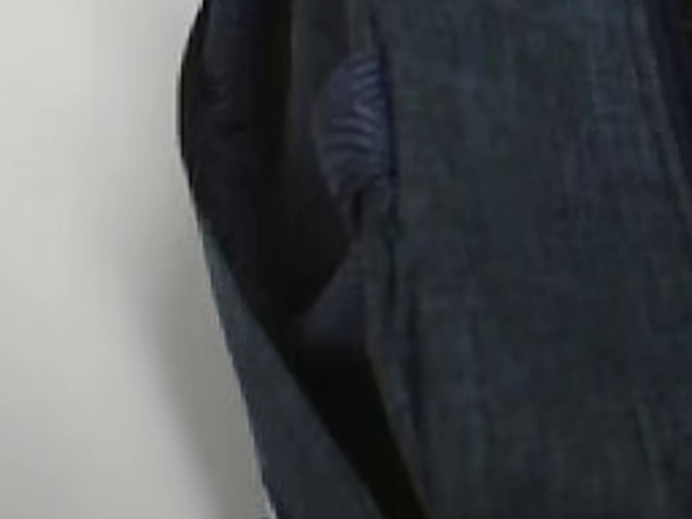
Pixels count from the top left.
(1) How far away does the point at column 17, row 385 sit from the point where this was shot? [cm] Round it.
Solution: 38 cm
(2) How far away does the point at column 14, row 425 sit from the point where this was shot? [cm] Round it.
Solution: 38 cm
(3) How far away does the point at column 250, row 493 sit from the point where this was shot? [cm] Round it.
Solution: 35 cm
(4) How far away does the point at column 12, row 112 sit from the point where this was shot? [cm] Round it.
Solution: 43 cm
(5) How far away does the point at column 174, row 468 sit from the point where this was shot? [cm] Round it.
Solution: 36 cm
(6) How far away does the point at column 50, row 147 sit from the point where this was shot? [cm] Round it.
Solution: 42 cm
